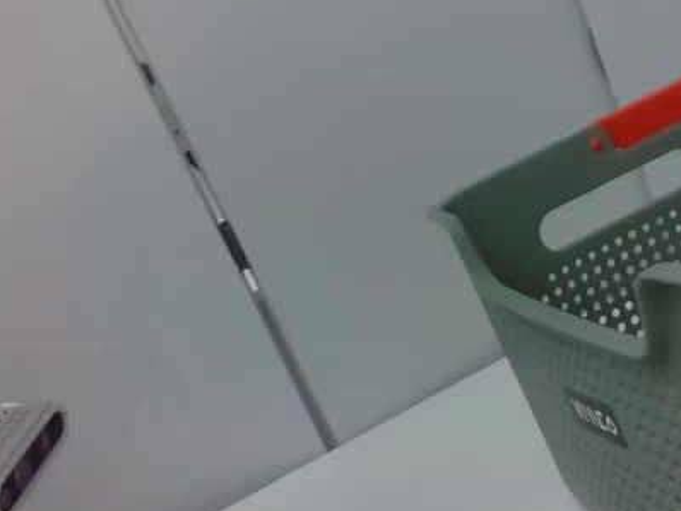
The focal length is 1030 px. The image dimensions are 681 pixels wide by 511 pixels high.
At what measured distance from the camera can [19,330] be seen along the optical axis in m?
0.845

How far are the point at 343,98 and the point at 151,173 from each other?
16.7cm

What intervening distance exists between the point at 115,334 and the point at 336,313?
180 millimetres

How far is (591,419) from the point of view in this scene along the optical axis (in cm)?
48.5

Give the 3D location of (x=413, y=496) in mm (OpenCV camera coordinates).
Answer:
(52, 171, 736)

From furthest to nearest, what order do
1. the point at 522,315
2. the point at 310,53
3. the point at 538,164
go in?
the point at 310,53 → the point at 538,164 → the point at 522,315

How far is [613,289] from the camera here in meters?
0.651

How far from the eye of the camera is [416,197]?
89.2cm

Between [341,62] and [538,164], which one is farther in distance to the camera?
[341,62]

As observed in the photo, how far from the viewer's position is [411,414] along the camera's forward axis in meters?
0.887

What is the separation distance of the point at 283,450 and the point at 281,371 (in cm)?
6.9

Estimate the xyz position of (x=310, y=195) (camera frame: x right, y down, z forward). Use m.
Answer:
(-0.025, -0.050, 0.873)

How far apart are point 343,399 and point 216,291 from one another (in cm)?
14.5

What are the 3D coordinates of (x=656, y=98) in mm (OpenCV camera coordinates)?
(201, -101, 646)

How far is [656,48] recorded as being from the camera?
823 mm

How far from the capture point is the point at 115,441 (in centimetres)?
87.3

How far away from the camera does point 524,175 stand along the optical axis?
2.072ft

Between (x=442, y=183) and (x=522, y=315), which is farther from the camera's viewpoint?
(x=442, y=183)

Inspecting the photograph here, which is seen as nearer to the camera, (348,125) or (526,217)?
(526,217)

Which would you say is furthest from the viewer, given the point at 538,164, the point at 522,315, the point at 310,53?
the point at 310,53

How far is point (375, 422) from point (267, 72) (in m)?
0.315

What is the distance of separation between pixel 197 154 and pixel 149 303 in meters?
0.127

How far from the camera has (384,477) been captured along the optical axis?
78.9cm
